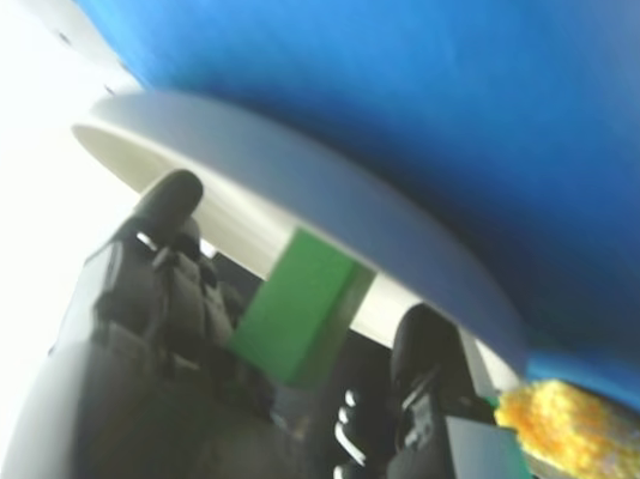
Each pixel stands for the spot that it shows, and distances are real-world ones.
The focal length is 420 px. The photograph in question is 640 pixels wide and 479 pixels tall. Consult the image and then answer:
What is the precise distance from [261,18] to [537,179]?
60 millimetres

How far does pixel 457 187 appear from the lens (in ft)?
0.310

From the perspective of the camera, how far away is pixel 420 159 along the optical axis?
93 mm

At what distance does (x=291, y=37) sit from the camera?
80mm

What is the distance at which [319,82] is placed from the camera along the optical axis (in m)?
0.088

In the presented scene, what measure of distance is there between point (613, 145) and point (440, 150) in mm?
32

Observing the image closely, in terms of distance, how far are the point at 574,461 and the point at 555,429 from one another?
0.054ft

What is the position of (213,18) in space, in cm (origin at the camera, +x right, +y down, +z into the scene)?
(-2.3, -4.7, 8.9)

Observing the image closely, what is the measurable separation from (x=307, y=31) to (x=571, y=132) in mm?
48

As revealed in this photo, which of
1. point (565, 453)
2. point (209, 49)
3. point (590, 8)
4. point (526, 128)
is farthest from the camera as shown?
point (565, 453)

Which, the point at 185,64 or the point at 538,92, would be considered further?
the point at 185,64

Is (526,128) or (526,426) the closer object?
(526,128)

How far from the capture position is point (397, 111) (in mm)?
83

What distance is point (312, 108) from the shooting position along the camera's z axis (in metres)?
0.100

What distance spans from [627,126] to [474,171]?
3.1cm

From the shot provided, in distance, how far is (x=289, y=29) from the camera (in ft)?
0.258

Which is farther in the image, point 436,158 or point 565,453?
point 565,453

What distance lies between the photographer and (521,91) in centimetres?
6.2

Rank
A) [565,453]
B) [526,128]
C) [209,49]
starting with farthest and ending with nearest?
[565,453], [209,49], [526,128]

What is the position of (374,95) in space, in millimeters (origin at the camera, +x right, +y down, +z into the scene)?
(11, -28, 82)

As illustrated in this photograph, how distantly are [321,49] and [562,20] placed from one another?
1.66 inches

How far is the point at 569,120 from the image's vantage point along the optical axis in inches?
2.42

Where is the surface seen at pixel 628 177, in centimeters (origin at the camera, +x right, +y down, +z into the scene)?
(4.9, -1.0, 6.5)
